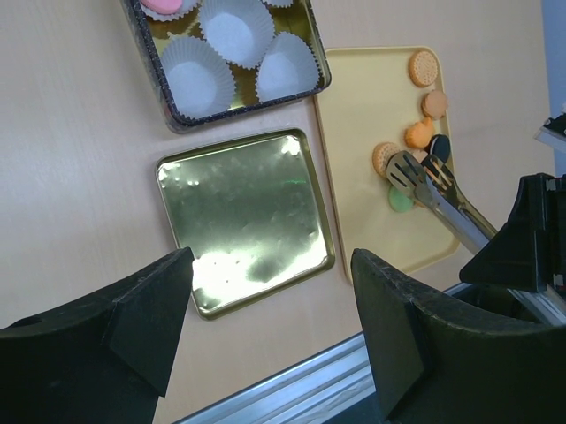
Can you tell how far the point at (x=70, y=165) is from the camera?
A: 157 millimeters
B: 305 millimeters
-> B
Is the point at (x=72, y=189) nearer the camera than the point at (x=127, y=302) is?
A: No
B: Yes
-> A
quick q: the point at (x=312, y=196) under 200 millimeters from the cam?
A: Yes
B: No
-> B
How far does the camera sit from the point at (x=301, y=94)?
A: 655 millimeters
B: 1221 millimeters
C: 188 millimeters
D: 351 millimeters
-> D
